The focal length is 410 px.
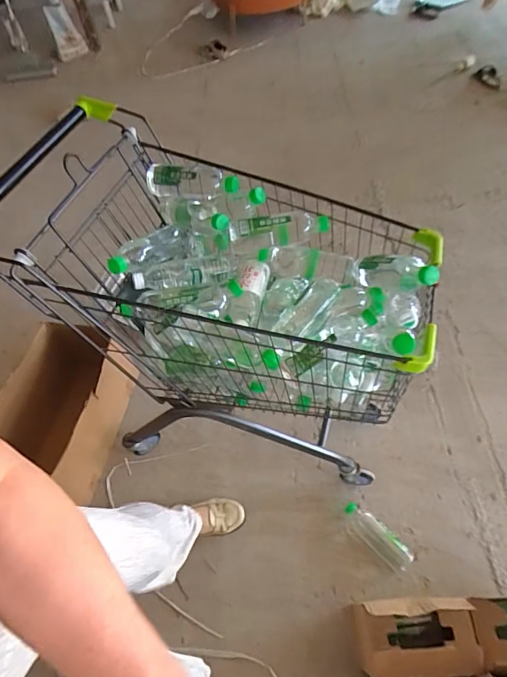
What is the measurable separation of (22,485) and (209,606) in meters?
1.012

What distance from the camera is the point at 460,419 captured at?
1.320 meters

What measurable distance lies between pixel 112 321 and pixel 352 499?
86.7 cm

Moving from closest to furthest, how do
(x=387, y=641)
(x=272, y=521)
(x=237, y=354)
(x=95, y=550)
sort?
(x=95, y=550) → (x=237, y=354) → (x=387, y=641) → (x=272, y=521)

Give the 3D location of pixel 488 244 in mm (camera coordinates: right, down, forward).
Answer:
(1002, -400, 1750)

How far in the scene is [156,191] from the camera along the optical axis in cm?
87.9

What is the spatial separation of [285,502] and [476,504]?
543 mm

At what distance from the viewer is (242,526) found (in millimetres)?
1164

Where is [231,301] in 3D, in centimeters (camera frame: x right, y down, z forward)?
(-4.3, -7.0, 78.9)

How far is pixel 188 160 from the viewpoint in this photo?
0.860m

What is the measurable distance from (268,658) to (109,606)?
0.962 metres

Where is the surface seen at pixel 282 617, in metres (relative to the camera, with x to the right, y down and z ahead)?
(0.076, 0.723, 1.063)

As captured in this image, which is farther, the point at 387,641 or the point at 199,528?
the point at 199,528

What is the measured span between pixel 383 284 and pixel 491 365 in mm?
884

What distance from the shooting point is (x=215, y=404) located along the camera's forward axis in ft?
3.012

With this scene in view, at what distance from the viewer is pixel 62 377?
3.964ft

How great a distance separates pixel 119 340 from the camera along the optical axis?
76.0cm

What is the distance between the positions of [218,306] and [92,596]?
0.560 meters

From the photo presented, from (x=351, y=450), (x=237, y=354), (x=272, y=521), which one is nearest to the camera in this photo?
(x=237, y=354)

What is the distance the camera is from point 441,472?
122.2 cm

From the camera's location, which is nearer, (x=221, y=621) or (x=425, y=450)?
(x=221, y=621)

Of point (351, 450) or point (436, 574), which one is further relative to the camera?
point (351, 450)

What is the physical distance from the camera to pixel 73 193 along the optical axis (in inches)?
27.62
